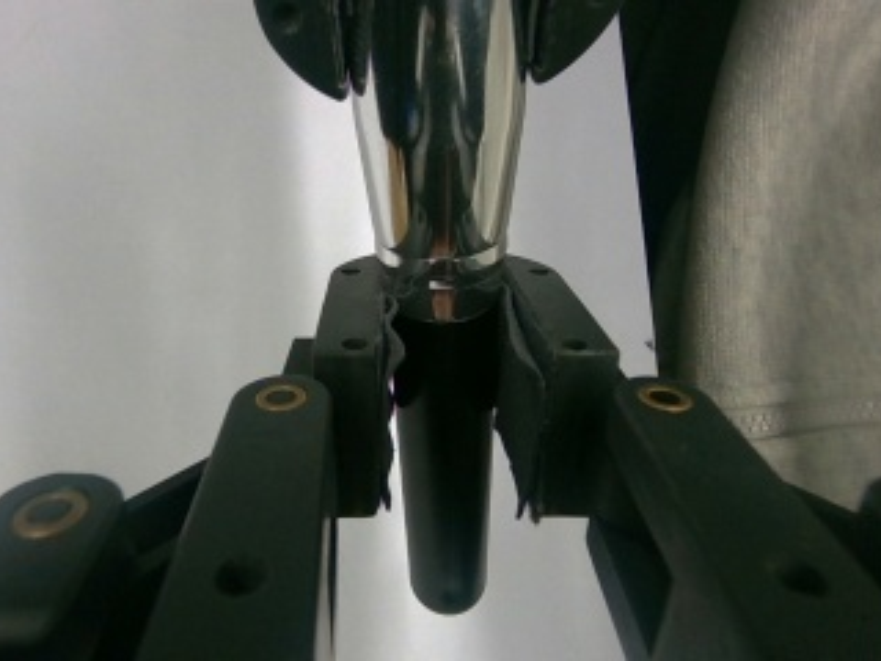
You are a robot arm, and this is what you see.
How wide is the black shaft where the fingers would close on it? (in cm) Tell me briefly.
To grasp the black shaft, the gripper must open about 1.5 cm.

